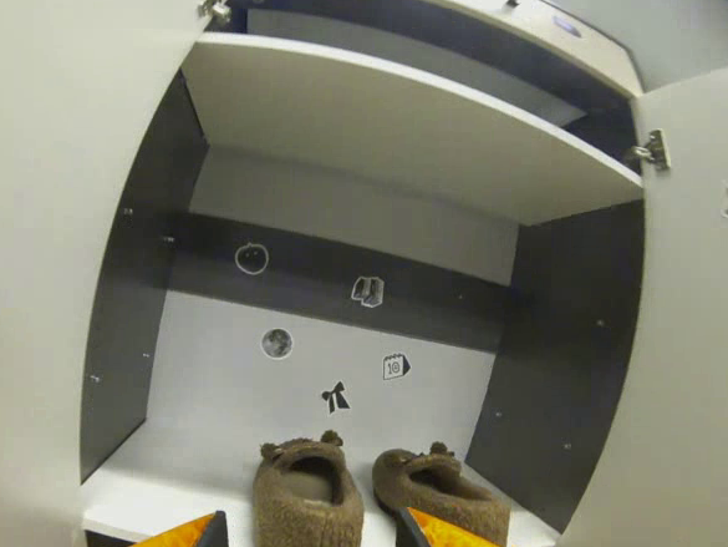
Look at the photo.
The range from the camera to the shoe cabinet at (332, 263) is 0.549 m.
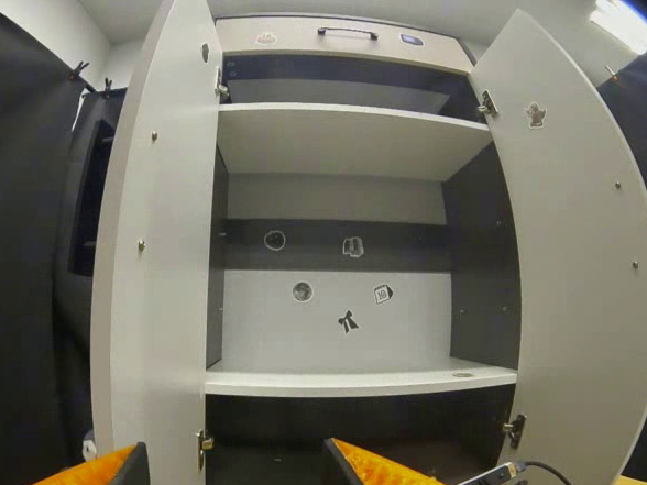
The range from the camera to the open shoe cabinet at (354, 254) is 0.753 m.
